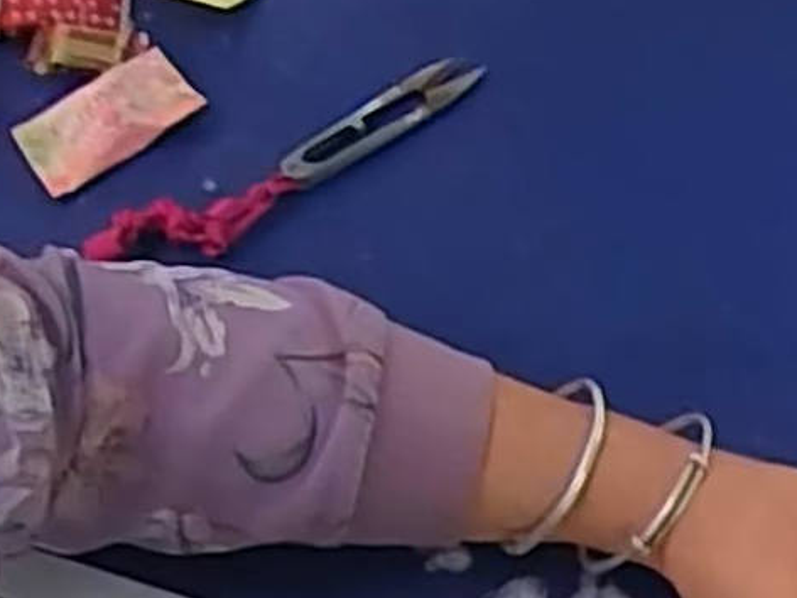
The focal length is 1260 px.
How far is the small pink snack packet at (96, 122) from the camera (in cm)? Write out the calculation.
Opposite edges: (30, 168), (182, 74)
Physical size ≈ 7.9 cm
Apparent size = √((182 - 30)² + (168 - 74)²) = 179 px
Depth = focal length × physical size / apparent size = 1260 × 7.9 / 179 = 55.6 cm
